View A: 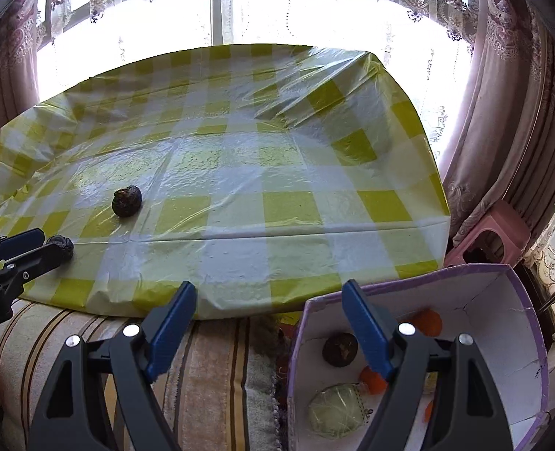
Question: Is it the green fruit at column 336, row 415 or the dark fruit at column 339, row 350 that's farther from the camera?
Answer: The dark fruit.

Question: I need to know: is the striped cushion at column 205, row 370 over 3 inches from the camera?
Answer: Yes.

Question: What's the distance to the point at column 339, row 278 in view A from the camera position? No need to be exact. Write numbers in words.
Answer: Seven inches.

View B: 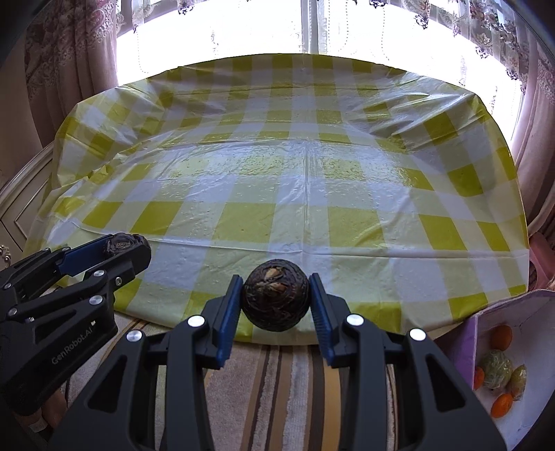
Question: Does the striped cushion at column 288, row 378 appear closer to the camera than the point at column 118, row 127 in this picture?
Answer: Yes.

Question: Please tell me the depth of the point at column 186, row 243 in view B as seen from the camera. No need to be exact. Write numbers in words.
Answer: Eight inches.

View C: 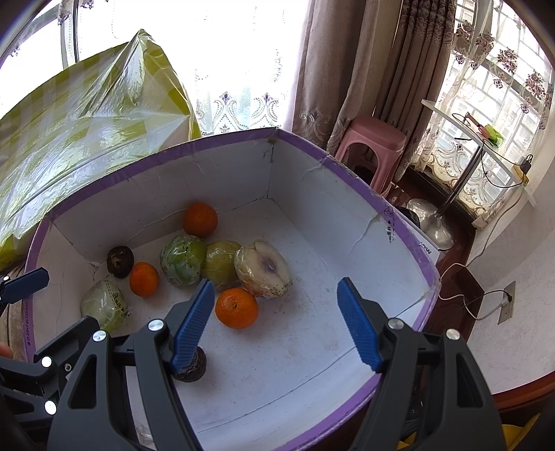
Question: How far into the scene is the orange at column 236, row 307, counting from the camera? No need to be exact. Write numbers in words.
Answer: Seven inches.

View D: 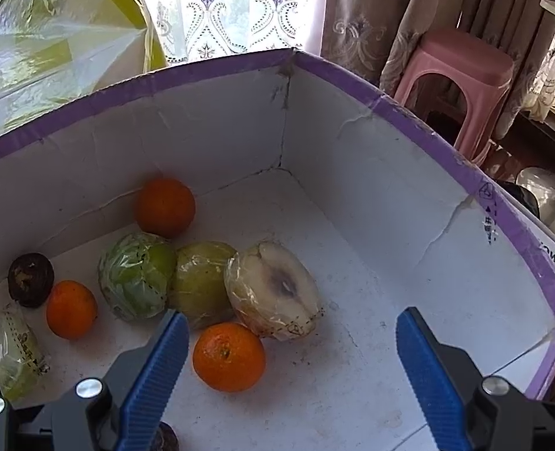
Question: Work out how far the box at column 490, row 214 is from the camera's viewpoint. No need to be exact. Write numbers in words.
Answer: Six inches.

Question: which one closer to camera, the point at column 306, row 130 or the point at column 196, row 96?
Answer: The point at column 196, row 96.

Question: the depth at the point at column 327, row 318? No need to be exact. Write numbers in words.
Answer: Nine inches.

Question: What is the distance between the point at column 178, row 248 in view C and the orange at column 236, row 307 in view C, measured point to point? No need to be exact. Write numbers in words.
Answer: Three inches.

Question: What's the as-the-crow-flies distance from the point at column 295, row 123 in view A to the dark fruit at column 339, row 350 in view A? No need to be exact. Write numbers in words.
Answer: Fourteen inches.

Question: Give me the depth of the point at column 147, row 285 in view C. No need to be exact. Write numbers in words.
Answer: Seven inches.

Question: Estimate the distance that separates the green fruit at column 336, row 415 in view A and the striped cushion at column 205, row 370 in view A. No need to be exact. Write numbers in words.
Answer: Five inches.

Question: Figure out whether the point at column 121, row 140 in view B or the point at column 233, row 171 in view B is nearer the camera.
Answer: The point at column 233, row 171 in view B.

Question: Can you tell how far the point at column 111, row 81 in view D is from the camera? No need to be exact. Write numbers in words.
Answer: Eight inches.

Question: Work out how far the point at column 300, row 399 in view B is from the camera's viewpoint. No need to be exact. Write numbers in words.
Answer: Four inches.

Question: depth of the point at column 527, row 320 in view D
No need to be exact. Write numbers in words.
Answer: Six inches.

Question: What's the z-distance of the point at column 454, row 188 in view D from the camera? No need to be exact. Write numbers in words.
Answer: Seven inches.

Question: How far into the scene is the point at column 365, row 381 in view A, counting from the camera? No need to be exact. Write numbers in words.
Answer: Seven inches.

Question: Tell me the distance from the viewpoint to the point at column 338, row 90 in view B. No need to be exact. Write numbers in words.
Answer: Eighteen inches.

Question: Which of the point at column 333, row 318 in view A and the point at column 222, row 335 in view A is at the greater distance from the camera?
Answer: The point at column 333, row 318 in view A.

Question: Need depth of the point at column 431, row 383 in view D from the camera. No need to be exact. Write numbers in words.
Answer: Three inches.

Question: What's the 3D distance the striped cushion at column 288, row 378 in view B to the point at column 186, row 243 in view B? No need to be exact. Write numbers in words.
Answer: Six inches.

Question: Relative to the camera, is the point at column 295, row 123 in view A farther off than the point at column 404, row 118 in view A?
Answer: Yes.

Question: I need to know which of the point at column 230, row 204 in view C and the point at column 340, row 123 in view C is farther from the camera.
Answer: The point at column 340, row 123 in view C.

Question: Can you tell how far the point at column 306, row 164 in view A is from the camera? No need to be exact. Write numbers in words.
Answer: Twelve inches.

